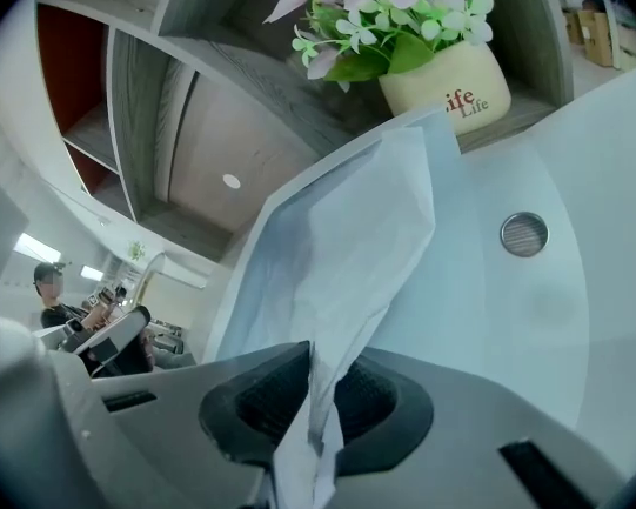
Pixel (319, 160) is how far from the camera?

0.187 metres.

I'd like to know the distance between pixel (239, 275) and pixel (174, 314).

1.359 metres.

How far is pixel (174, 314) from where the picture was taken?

1.067 metres.

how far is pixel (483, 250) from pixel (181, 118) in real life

0.488 metres.

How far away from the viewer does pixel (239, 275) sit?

0.202 metres.

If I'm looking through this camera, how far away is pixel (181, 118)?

0.250 metres.

